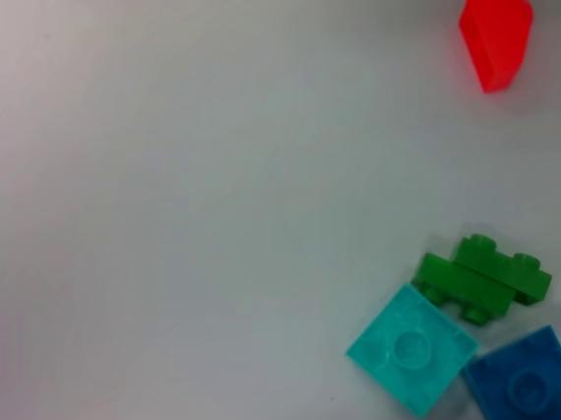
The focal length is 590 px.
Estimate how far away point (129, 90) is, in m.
0.23
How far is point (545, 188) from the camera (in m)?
0.22
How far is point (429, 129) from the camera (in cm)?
22.1
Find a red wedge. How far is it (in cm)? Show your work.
Position in the image: (495, 39)
Opposite edges: (467, 46), (527, 46)
Size in pixels = 527 - 467 = 60 px
Real size ~ 2.2 cm
Depth = focal length * real size / size in pixels = 590 * 2.2 / 60 = 21.6 cm
